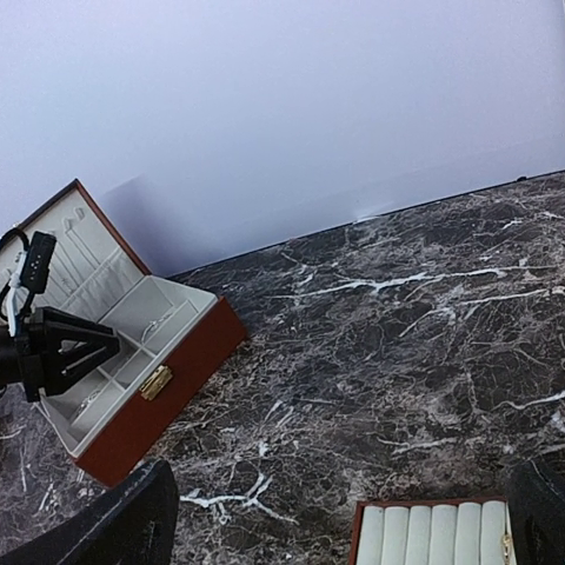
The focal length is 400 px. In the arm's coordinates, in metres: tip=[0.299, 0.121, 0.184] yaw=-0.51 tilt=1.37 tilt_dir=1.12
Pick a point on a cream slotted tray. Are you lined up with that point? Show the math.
Cream slotted tray: pixel (429, 537)
Spot straight below the gripper: below the picture
Offset right in the picture ≈ 0.005 m
Offset up in the picture ≈ 0.027 m
Picture right, in the arm's axes = (cos(yaw), sin(yaw)) = (cos(-0.51), sin(-0.51)) = (0.873, -0.488)
Picture up, in the arm's axes = (-sin(yaw), cos(yaw)) = (0.488, 0.873)
Move = offset right × picture right + offset up × picture up = 0.005 × (0.873, -0.488) + 0.027 × (0.488, 0.873) = (0.018, 0.021) m
Target = tip + move = (0.299, 0.121) + (0.018, 0.021) = (0.317, 0.142) m
Length of the move = √(0.018² + 0.021²) = 0.028 m
Lined up (within 0.02 m)? 0.028 ≥ 0.02, so no
